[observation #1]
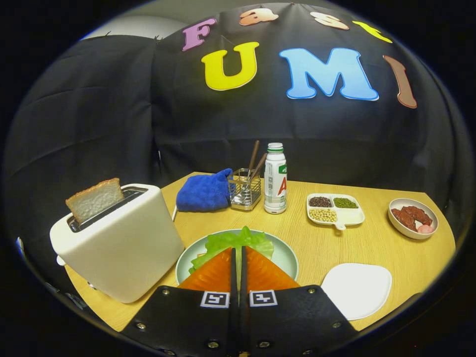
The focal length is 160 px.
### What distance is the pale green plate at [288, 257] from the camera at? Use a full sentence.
In camera coordinates, the pale green plate at [288, 257] has a depth of 9.7 inches.

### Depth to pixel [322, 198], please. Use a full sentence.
The distance from the camera to pixel [322, 198] is 17.6 inches.

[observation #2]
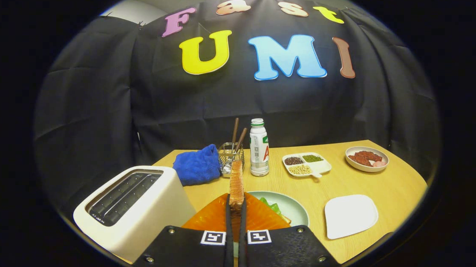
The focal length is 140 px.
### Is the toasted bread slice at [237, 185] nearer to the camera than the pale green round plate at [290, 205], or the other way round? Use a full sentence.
Between the pale green round plate at [290, 205] and the toasted bread slice at [237, 185], the one more in the foreground is the toasted bread slice.

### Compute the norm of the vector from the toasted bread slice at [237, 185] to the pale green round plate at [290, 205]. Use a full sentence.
The distance from the toasted bread slice at [237, 185] to the pale green round plate at [290, 205] is 8.6 inches.

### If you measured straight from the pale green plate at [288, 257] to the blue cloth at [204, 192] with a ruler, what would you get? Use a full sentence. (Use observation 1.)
The distance of the pale green plate at [288, 257] from the blue cloth at [204, 192] is about 12.5 inches.

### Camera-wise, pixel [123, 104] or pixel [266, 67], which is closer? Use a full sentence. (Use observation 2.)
Looking at pixel [123, 104] and pixel [266, 67], the camera sits closer to pixel [266, 67].

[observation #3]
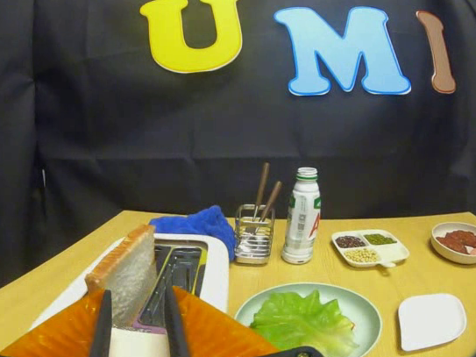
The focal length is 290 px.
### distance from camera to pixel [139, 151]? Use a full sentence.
The range from the camera to pixel [139, 151] is 31.6 inches.

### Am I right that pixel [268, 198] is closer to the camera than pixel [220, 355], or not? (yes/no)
No.

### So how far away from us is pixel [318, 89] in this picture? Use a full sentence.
By my estimate, pixel [318, 89] is 28.3 inches from the camera.

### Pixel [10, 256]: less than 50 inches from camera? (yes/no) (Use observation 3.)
Yes.

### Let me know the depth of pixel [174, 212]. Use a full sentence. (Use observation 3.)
Pixel [174, 212] sits 32.8 inches from the camera.

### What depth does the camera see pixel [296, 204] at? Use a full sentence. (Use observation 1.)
Pixel [296, 204] has a depth from the camera of 18.1 inches.

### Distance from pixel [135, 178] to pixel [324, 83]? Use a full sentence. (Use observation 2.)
The straight-line distance between pixel [324, 83] and pixel [135, 178] is 31.2 inches.

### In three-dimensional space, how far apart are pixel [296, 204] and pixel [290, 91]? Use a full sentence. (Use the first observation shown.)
The distance from pixel [296, 204] to pixel [290, 91] is 18.5 inches.

